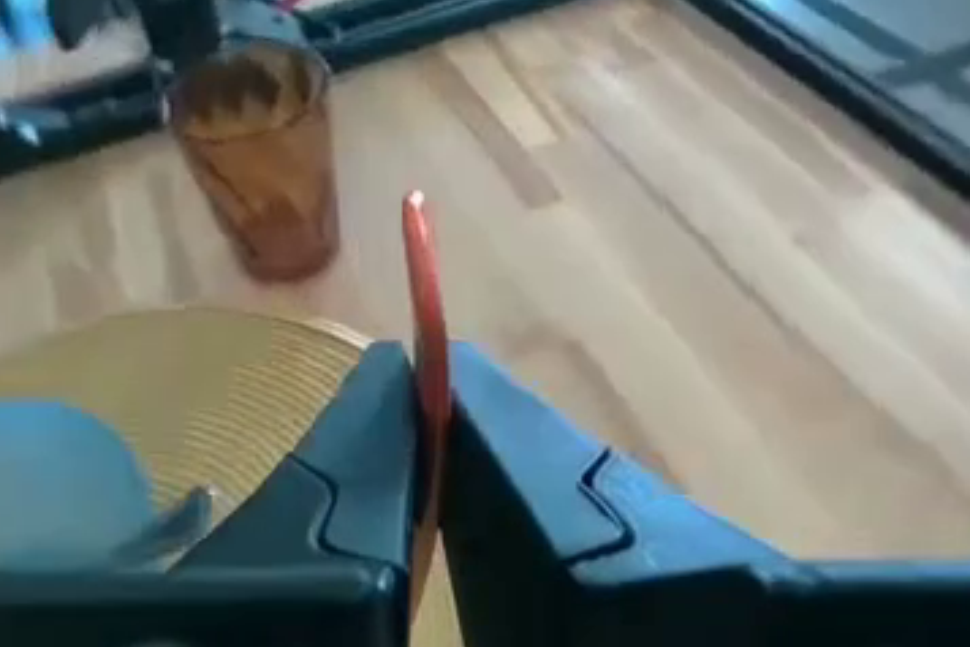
need width of the amber cup
Answer in a sentence. Answer: I'd estimate 7.4cm.
What is the real-world size of the amber cup at its longest? Answer in a sentence. Answer: It's about 13.1cm long.
